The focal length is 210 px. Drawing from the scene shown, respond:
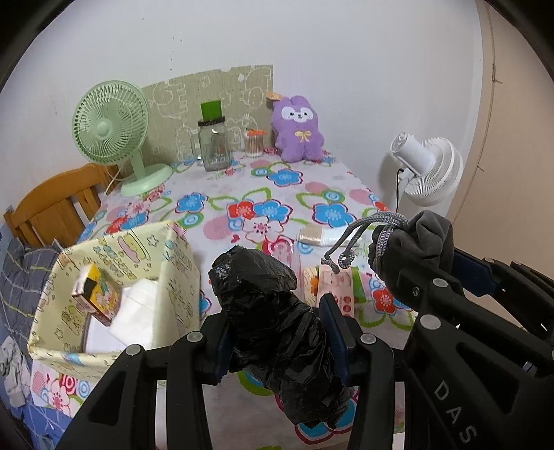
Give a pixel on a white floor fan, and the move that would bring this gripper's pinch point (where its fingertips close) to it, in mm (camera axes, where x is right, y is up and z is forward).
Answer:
[429, 170], offset (526, 286, 447)

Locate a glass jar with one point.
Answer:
(215, 145)

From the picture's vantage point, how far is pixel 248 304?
0.283 feet

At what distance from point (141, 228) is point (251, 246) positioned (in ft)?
0.54

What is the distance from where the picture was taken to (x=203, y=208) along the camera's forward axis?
39.9 centimetres

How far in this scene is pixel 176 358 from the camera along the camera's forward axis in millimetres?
61

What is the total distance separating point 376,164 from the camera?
0.77 meters

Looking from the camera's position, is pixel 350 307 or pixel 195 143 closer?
pixel 350 307

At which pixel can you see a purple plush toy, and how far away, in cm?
[297, 129], 51.5 cm

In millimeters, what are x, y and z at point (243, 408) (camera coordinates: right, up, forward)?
(-34, -159, 156)

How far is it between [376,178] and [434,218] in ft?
2.75

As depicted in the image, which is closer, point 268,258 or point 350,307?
point 268,258

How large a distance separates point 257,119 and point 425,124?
2.369 ft

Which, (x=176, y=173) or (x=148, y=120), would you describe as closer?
(x=148, y=120)

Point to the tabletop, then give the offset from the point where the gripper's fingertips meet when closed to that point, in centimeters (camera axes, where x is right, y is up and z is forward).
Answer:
[221, 193], offset (-12.3, 13.9, 30.7)

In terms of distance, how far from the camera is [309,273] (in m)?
0.25

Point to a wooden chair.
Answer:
(55, 207)

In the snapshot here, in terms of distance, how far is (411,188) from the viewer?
0.65m

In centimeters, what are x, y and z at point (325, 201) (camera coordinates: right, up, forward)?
(9.1, 8.0, 40.6)

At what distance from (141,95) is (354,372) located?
1.792 feet

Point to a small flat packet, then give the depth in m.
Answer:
[319,237], 0.309 m

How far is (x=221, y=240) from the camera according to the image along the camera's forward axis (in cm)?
32.9

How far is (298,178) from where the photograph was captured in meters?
0.48
